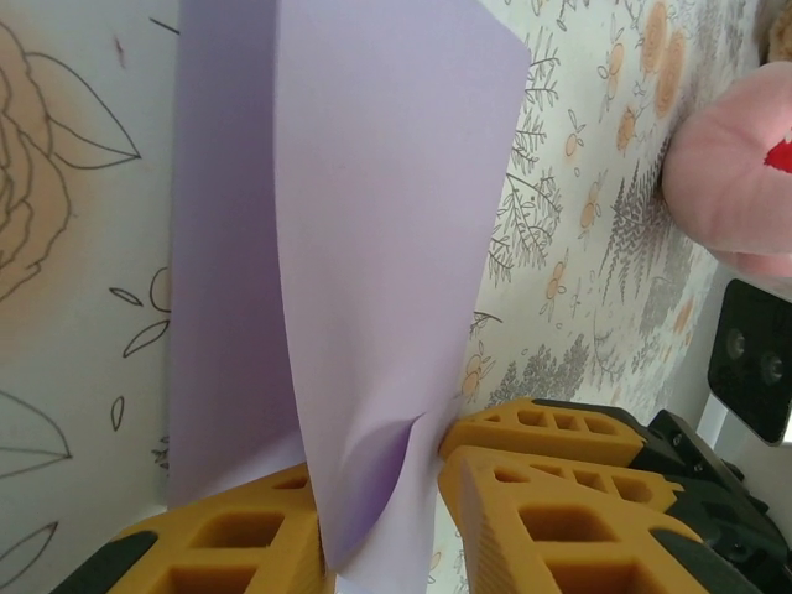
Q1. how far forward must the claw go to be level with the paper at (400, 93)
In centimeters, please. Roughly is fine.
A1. About 4 centimeters along the axis.

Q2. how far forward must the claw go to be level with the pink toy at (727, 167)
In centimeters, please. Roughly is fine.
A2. About 18 centimeters along the axis.

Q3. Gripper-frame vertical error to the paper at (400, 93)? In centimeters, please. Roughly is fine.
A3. The TCP, moving up or down in the gripper frame to center on the paper at (400, 93), needs to go 7 centimeters up.

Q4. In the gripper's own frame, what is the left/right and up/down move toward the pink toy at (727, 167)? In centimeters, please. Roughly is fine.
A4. It's 17 centimeters right and 3 centimeters up in the gripper's frame.

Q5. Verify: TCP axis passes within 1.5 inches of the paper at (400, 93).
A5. No.

